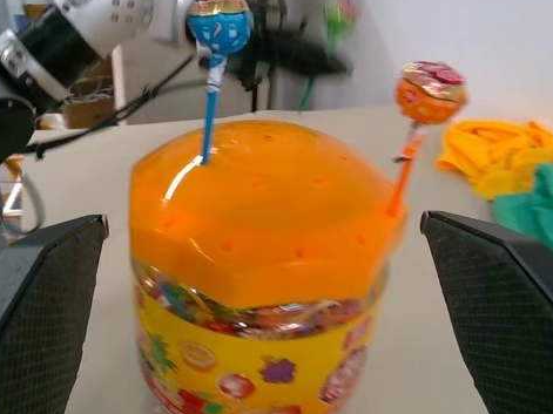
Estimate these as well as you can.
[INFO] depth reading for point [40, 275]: 0.068 m.
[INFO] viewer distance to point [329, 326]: 0.210 m.
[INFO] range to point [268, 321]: 0.200 m.
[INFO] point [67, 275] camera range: 0.078 m.
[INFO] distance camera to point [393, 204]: 0.220 m.
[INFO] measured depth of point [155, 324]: 0.223 m.
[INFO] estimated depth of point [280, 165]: 0.214 m.
